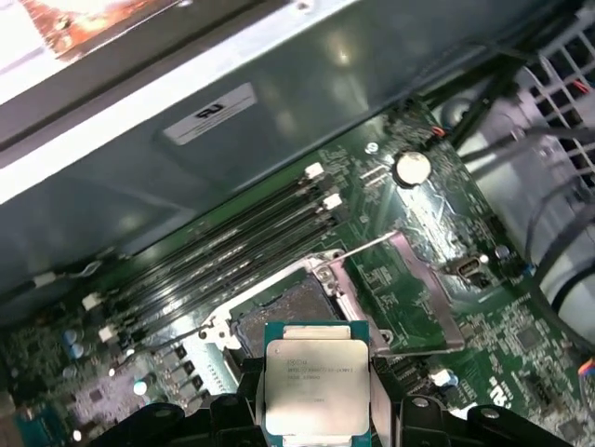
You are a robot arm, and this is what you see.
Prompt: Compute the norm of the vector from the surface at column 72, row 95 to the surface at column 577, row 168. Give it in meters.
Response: I get 0.272 meters.

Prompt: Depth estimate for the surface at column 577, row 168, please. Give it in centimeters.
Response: Somewhere near 23.0 centimeters.

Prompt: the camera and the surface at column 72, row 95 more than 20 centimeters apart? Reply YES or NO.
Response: NO

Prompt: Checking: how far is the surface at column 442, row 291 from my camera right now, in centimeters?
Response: I'd estimate 22.1 centimeters.

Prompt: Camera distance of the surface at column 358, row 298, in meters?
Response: The surface at column 358, row 298 sits about 0.221 meters away.

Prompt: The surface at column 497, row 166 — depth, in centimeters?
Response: About 24.0 centimeters.

